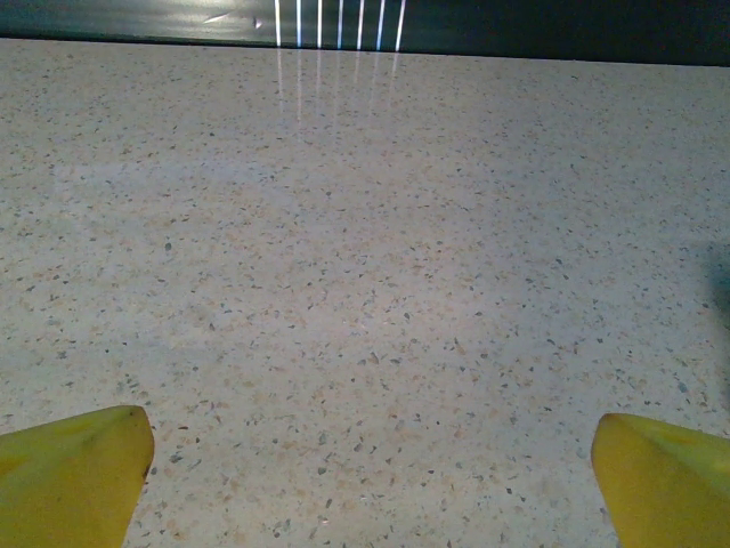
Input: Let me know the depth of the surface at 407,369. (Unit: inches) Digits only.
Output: 7.7
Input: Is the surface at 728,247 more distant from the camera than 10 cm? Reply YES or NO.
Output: YES.
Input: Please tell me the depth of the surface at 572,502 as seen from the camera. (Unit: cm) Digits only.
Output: 16.4
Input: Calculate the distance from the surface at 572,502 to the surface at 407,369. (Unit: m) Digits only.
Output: 0.079
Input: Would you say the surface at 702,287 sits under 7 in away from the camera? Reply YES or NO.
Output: NO.
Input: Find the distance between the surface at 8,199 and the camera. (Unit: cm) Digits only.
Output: 24.1
